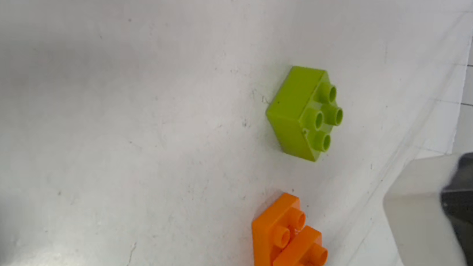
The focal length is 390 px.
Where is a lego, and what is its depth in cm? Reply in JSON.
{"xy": [304, 111], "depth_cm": 18.2}
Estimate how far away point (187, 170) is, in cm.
15.3
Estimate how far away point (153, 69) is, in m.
0.131
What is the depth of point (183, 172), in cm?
15.2
